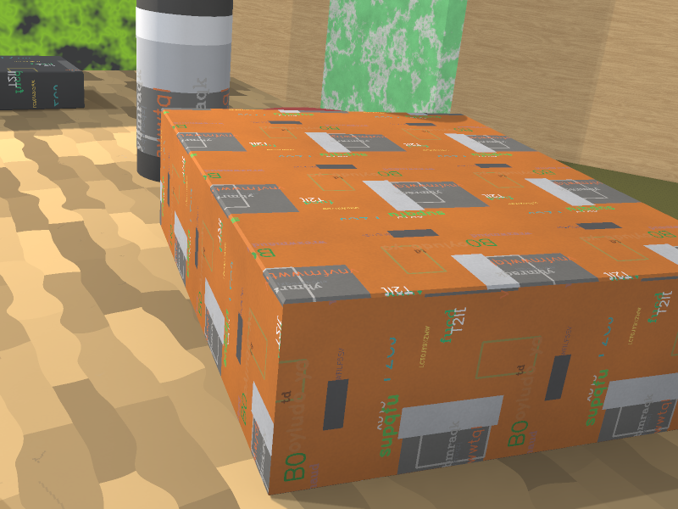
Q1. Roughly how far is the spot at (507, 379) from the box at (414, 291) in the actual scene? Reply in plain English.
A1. About 4.5 cm.

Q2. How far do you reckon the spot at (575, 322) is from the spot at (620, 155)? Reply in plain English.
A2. Approximately 317.2 cm.

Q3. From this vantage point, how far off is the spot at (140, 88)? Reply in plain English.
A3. About 43.6 cm from the camera.

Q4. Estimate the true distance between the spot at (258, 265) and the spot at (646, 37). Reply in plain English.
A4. About 315.7 cm apart.

